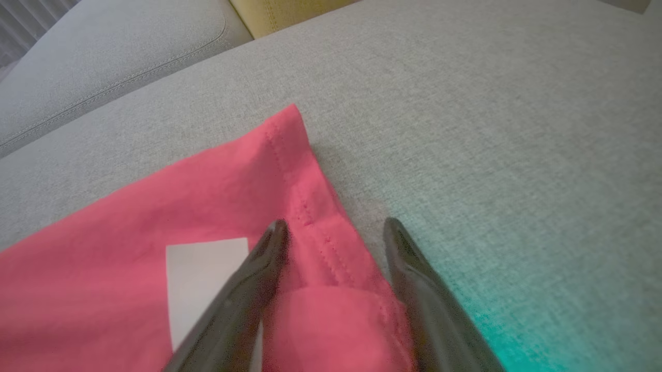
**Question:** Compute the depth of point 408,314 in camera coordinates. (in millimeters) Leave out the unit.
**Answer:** 78

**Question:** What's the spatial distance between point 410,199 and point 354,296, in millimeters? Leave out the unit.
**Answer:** 47

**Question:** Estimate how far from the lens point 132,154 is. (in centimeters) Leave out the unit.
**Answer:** 15.8

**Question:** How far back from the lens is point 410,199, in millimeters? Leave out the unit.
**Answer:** 105

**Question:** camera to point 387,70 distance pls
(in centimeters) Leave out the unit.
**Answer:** 15.9

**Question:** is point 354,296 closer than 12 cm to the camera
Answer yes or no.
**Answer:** yes

